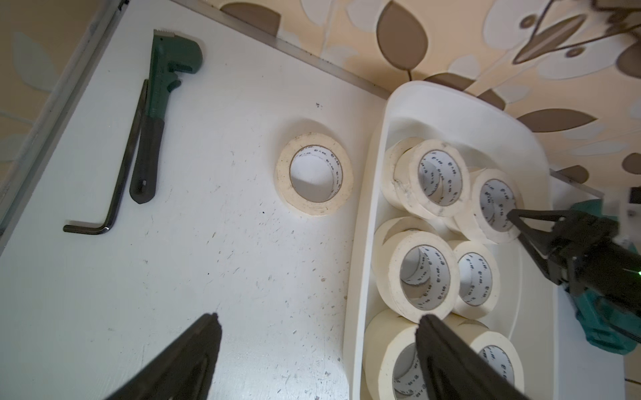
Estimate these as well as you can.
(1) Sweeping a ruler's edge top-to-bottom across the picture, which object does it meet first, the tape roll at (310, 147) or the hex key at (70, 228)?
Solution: the tape roll
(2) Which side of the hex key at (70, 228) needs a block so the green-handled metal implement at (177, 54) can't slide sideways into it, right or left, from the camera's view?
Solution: right
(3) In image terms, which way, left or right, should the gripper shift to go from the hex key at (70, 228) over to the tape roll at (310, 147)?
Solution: right
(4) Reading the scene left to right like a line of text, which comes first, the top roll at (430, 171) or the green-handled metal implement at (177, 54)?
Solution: the green-handled metal implement
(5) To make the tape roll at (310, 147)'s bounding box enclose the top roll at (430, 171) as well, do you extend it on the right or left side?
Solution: right
